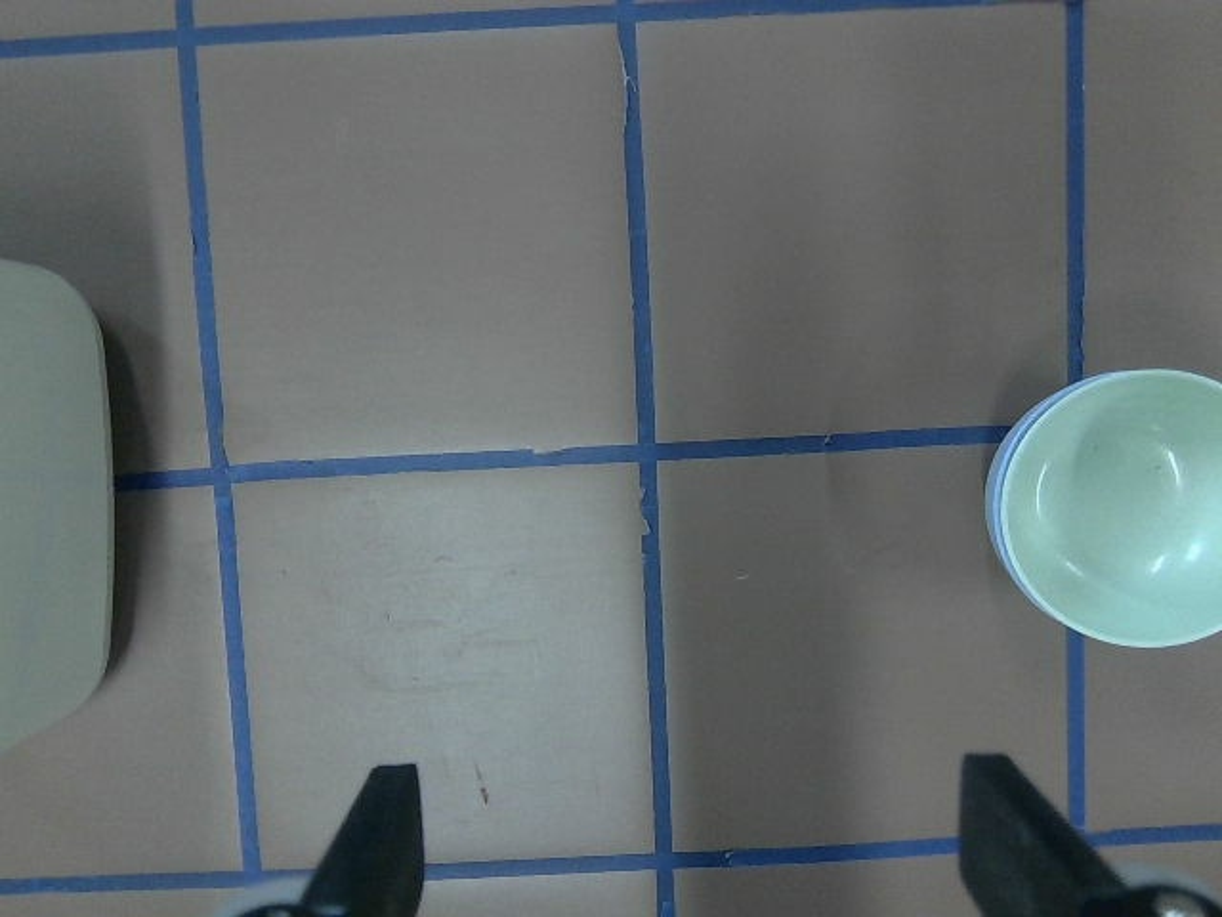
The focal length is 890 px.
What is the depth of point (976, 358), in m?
0.496
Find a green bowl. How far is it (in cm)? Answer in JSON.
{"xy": [1104, 478], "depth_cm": 48.7}
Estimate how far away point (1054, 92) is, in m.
0.484
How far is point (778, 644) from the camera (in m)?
0.509
